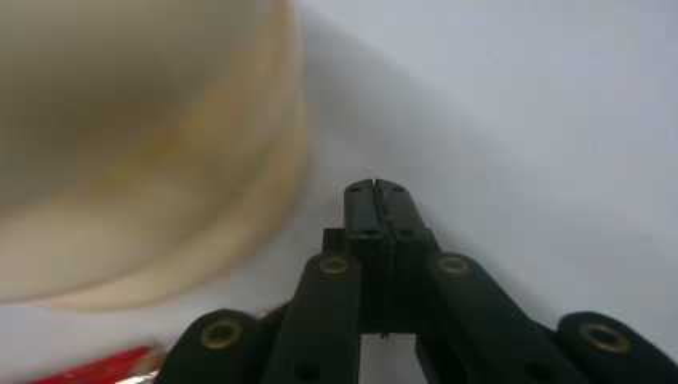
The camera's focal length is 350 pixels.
From where the picture was taken, the point at x=554, y=207 is about 12 cm away.
From the lens, the point at x=29, y=114 is about 10 cm away.
From where the picture was taken, the point at x=594, y=255 is about 11 cm away.
